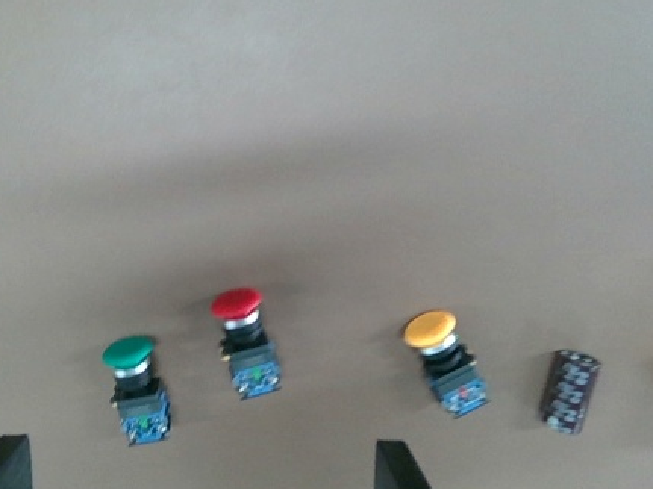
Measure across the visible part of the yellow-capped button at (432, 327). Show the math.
True size ≈ 4.1 cm
Edges: (405, 341), (454, 317)
Size in the image = √((454 - 405)² + (341 - 317)²) = 55 px
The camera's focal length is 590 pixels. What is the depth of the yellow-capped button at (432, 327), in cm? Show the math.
Distance = focal length · true size / size in the image = 590 · 4.1 / 55 = 44.0 cm
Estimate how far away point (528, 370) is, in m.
0.483
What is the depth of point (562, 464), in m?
0.507
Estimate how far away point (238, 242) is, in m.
0.447
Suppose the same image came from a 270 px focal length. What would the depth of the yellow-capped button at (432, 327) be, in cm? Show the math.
Distance = focal length · true size / size in the image = 270 · 4.1 / 55 = 20.1 cm
